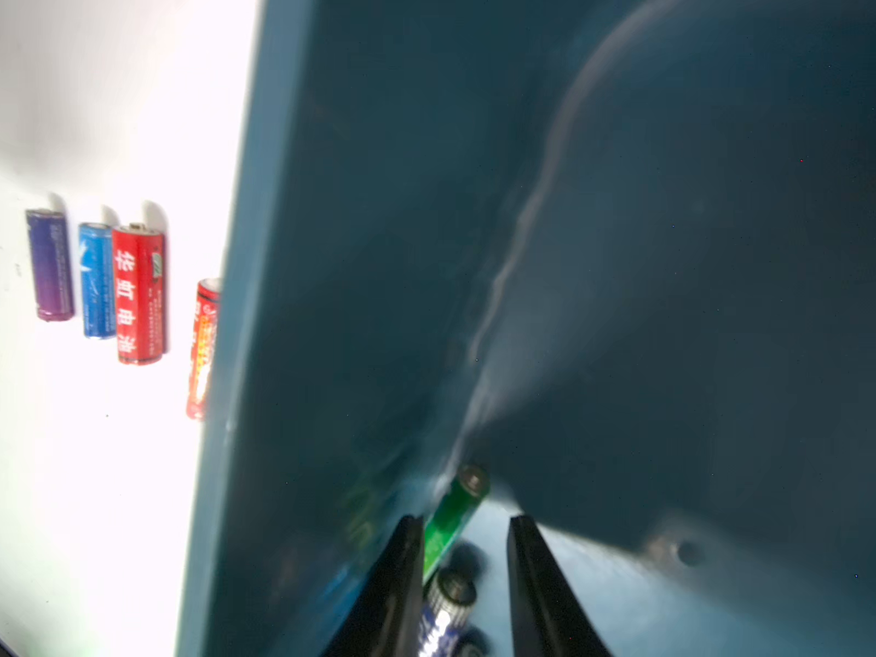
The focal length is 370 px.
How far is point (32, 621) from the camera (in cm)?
23.8
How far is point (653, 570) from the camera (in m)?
0.10
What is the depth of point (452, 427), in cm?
10.4
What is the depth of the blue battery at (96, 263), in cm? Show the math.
True size ~ 4.2 cm
Endpoints: (94, 223), (100, 338)
Apparent size = sqrt((100 - 94)**2 + (338 - 223)**2) = 115 px
Depth = focal length * true size / apparent size = 370 * 4.2 / 115 = 13.5 cm
